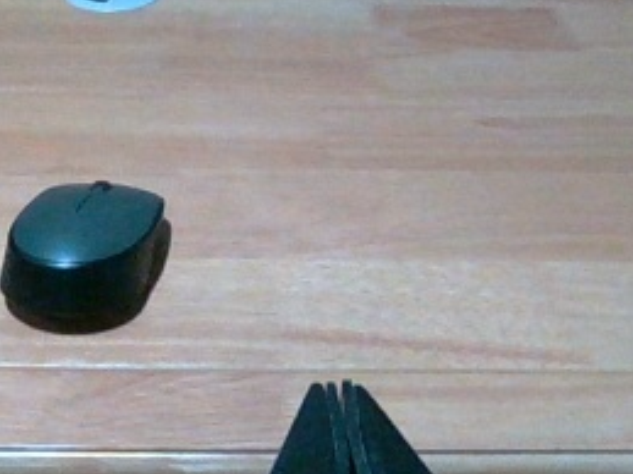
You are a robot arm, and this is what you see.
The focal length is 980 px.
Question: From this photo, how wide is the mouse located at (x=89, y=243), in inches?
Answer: 2.5 inches

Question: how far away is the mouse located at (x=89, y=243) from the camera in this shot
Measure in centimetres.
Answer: 38.3 centimetres

